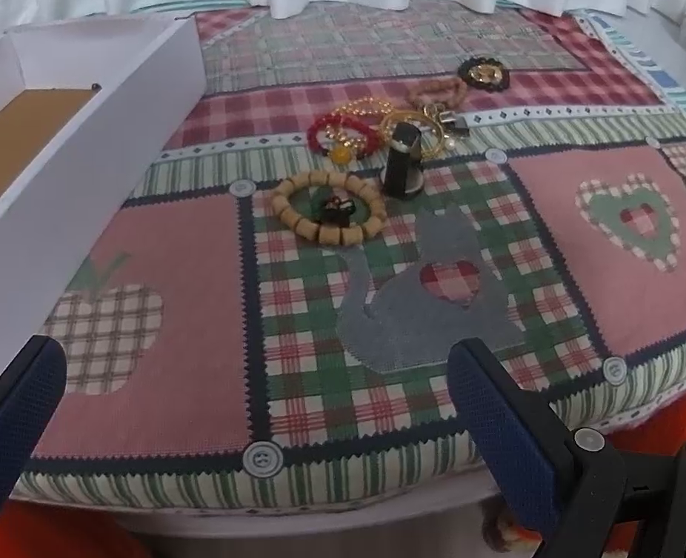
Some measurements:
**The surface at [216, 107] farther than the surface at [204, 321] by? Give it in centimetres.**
15.6 cm

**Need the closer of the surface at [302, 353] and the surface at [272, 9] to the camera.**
the surface at [302, 353]

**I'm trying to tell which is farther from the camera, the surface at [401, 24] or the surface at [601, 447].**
the surface at [401, 24]

